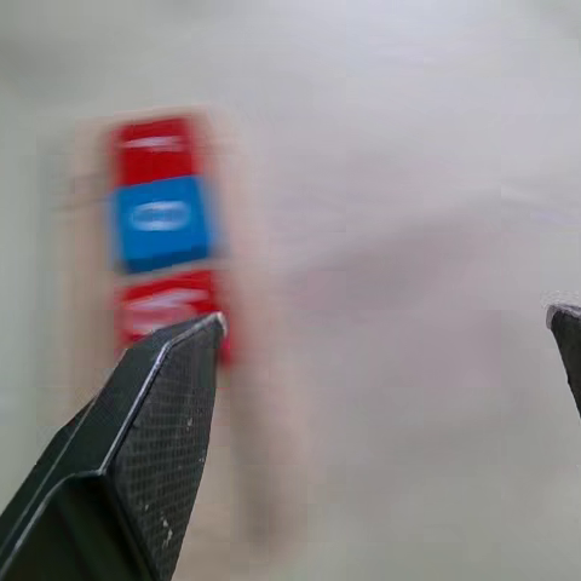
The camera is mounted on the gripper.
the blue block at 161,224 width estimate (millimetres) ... 31
